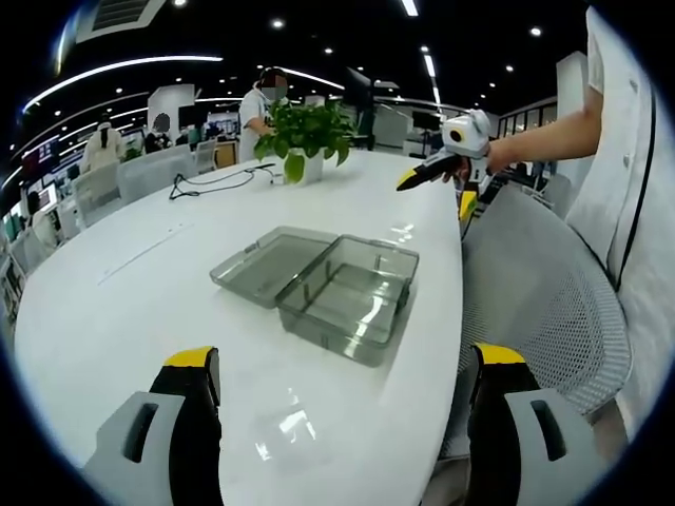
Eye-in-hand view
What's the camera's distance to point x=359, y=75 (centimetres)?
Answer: Roughly 156.7 centimetres
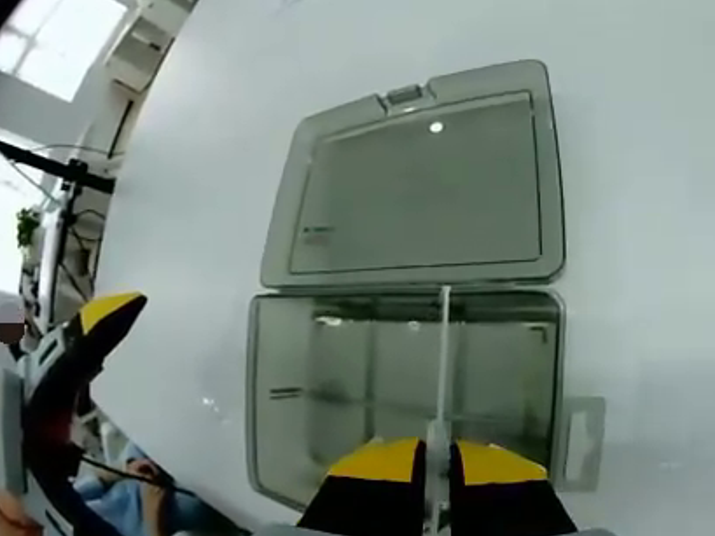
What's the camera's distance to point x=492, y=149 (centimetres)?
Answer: Roughly 16.5 centimetres
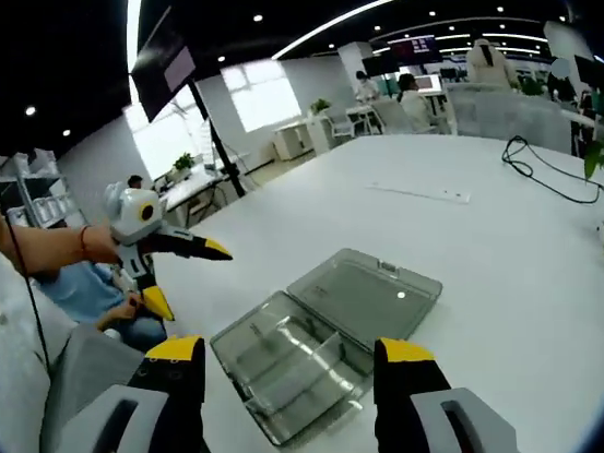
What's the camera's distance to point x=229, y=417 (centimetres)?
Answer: Roughly 18.2 centimetres
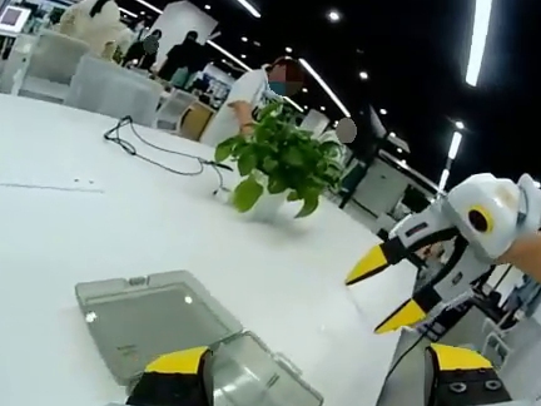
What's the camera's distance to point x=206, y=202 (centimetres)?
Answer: Roughly 66.5 centimetres
